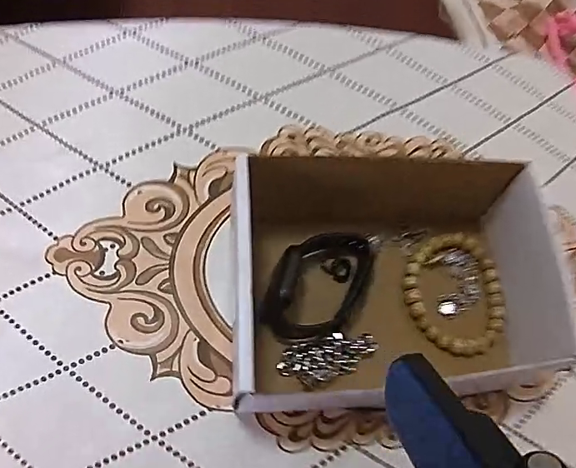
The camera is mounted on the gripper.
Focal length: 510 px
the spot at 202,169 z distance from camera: 33.2 centimeters
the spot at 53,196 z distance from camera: 30.6 centimeters
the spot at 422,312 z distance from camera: 29.9 centimeters
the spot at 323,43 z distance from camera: 40.6 centimeters
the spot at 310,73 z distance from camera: 38.7 centimeters
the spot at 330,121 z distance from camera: 36.7 centimeters
